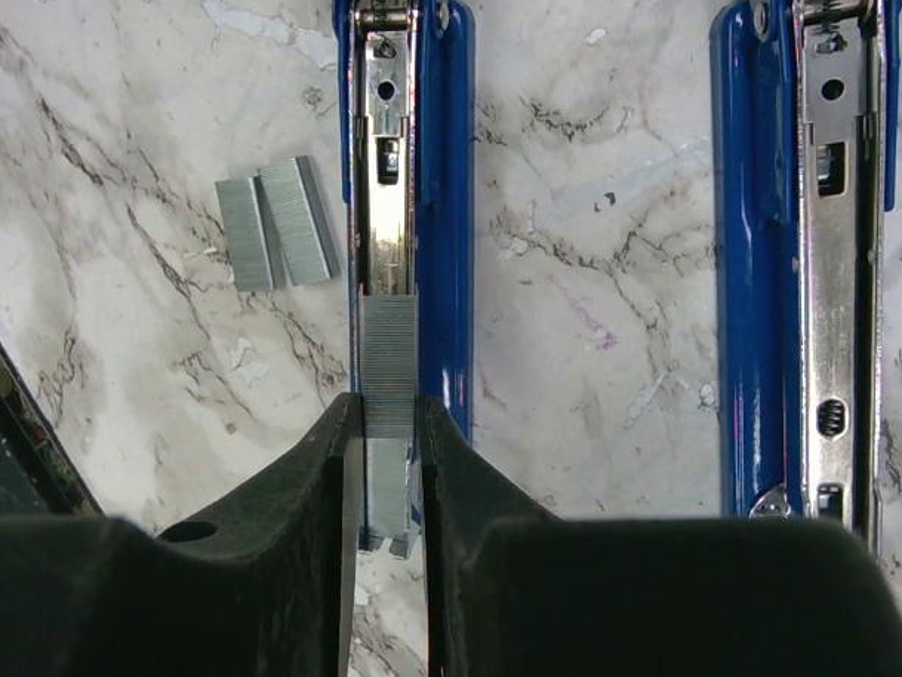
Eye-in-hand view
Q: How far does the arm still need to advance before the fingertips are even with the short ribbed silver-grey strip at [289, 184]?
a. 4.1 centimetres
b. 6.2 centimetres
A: b
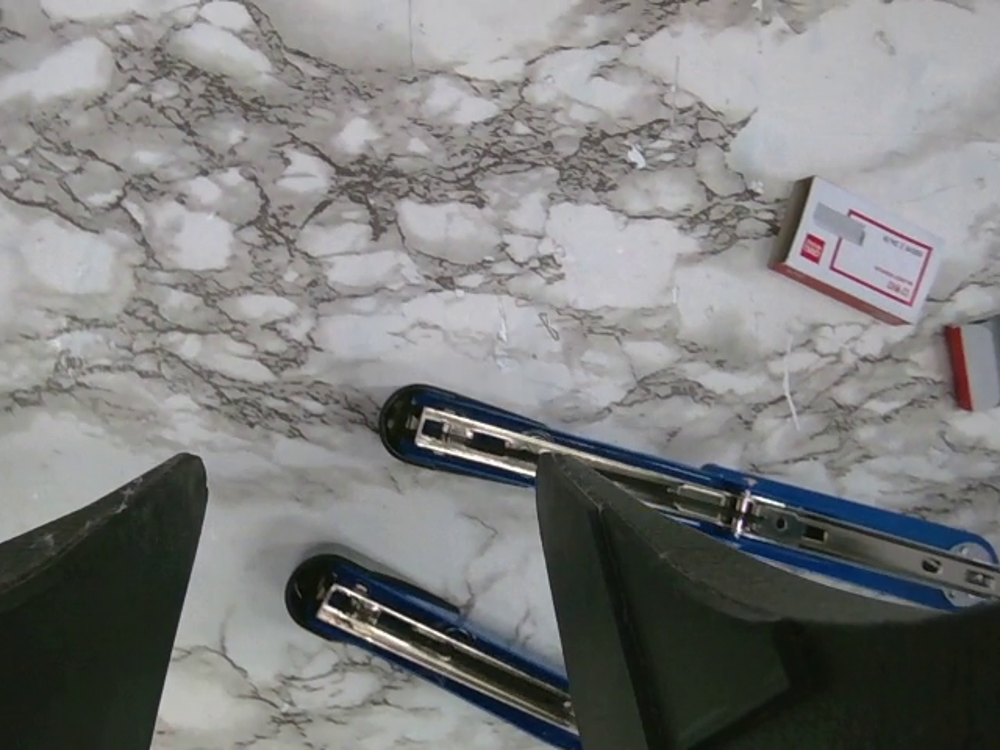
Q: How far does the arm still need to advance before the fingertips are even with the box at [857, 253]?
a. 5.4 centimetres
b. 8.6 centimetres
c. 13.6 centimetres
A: c
